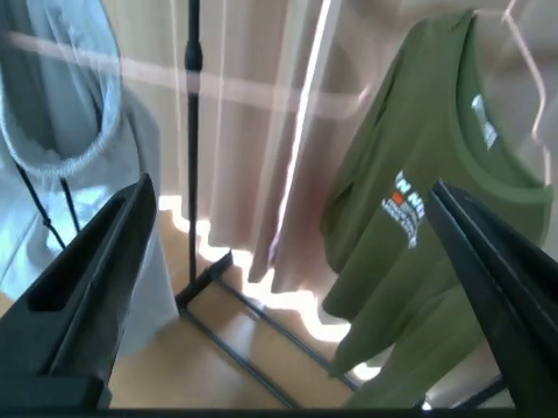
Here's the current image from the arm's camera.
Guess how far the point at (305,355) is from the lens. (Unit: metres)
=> The camera is 1.106 metres from the point at (305,355).
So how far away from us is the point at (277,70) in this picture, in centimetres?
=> The point at (277,70) sits about 74.3 centimetres away.
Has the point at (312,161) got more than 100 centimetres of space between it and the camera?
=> No.
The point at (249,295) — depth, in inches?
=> Roughly 47.6 inches.
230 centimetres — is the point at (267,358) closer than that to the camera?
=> Yes.
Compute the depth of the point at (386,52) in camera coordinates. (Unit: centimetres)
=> I'd estimate 62.3 centimetres.
